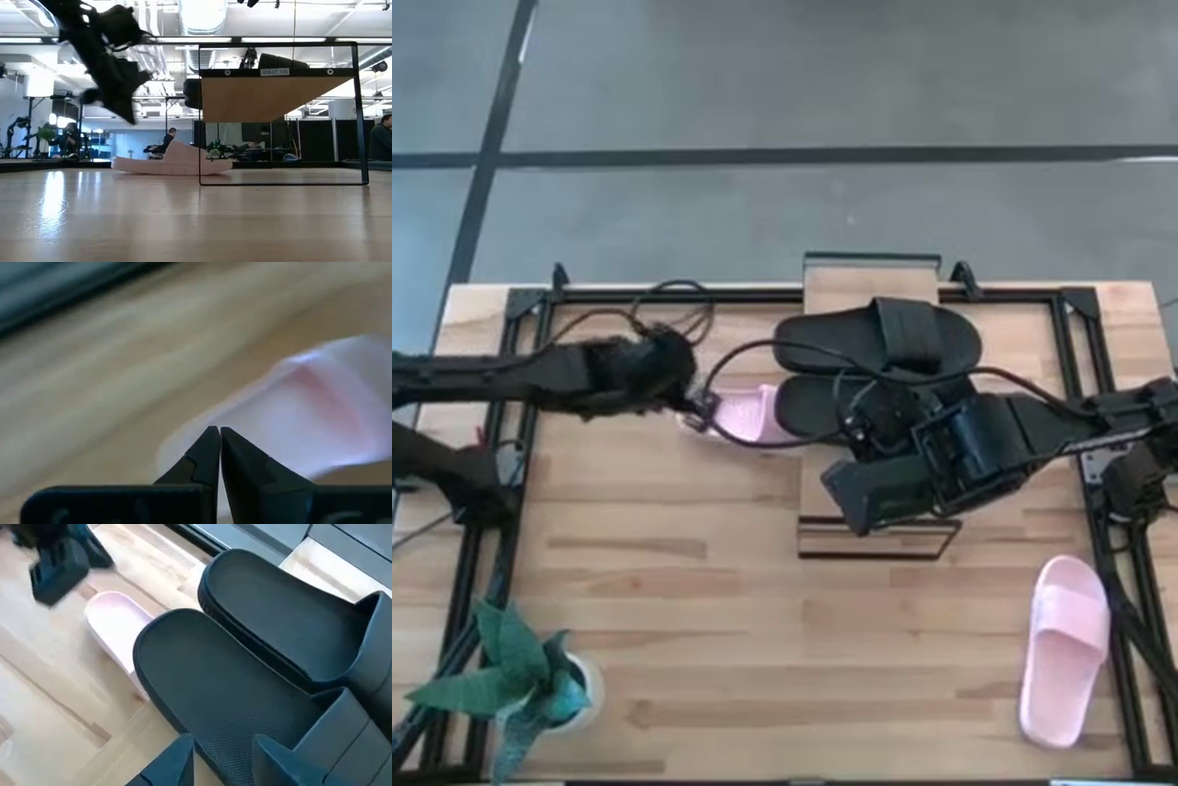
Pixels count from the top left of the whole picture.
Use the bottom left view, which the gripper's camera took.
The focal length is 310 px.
- To grab the strap @ x=355, y=743, do I steer left or right?
- right
- if the hand moves 0.2m straight ahead, does it still fall short of the black slide @ x=212, y=705
Return a boolean.
- false
- How far in the gripper's pointing direction does the strap @ x=355, y=743 lie beyond the fingertips? Report lengths in m.
- 0.080m
- Are you pointing at the black slide @ x=212, y=705 closely enough that the miss is under 0.02m? Return a boolean.
- false
